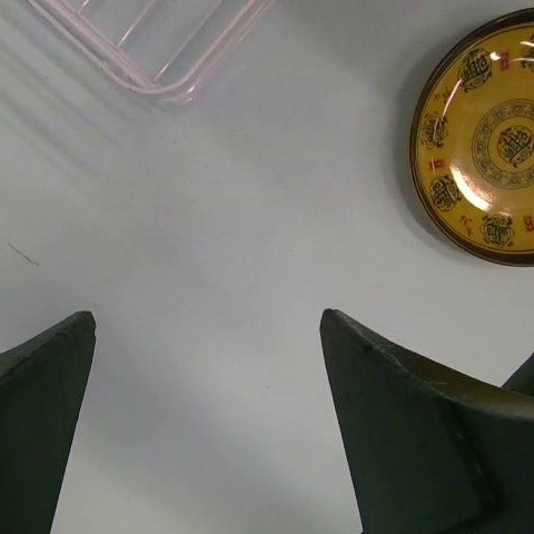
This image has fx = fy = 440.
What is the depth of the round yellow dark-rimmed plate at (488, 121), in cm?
25.9
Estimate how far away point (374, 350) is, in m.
0.104
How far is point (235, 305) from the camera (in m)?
0.294
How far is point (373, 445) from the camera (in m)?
0.102
